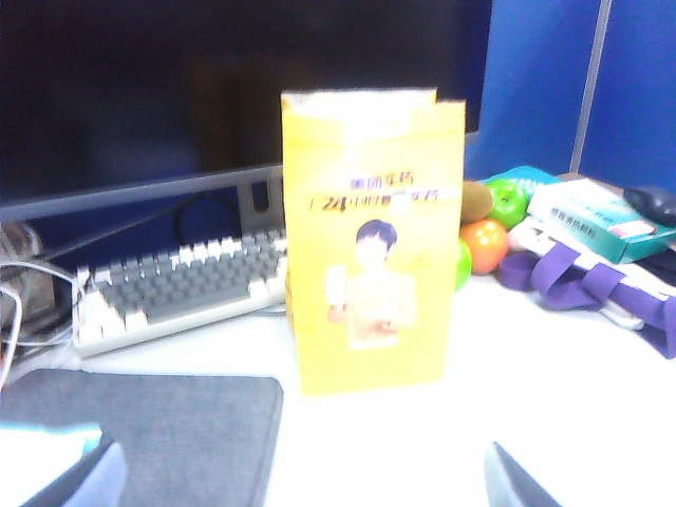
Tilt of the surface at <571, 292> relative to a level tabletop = 50 degrees
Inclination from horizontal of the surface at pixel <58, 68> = 90 degrees
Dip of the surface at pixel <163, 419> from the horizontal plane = 1 degree
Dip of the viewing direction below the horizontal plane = 27 degrees
